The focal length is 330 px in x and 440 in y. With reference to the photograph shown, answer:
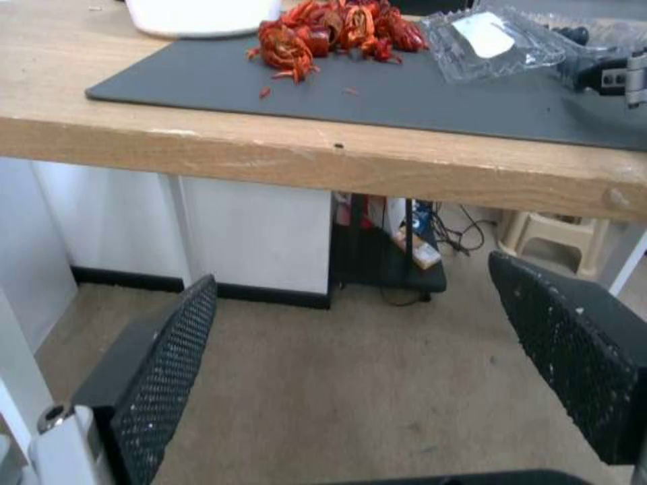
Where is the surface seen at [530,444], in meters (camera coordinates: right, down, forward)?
(0.575, 0.414, 0.896)

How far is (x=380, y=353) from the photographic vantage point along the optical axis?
3.516ft

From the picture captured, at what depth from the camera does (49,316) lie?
3.636 feet

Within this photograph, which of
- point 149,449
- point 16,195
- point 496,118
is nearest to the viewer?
point 149,449

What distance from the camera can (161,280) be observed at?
121.0 cm

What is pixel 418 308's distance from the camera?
3.974ft

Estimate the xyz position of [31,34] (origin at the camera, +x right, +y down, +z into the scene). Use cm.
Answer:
(-33.3, -18.2, 37.1)

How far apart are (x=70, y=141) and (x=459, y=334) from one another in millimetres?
1163

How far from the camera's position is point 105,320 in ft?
3.76

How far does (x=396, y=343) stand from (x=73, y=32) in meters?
1.00

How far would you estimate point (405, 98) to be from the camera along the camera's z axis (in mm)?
268

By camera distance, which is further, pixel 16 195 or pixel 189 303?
pixel 16 195

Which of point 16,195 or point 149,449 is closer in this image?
point 149,449

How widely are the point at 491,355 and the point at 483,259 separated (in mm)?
428

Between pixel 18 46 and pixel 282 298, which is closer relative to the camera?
pixel 18 46

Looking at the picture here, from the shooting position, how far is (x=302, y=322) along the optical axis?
114.6cm

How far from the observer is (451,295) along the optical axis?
1.27 meters

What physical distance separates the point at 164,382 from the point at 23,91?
27.5 centimetres

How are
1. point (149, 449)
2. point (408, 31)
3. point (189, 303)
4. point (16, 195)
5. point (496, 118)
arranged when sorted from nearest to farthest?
point (149, 449) < point (189, 303) < point (496, 118) < point (408, 31) < point (16, 195)

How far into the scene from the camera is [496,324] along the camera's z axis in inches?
46.49

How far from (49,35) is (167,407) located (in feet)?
1.46

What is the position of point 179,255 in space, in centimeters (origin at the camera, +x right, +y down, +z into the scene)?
(-45.0, 2.3, 102.9)

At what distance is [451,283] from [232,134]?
125.0 centimetres
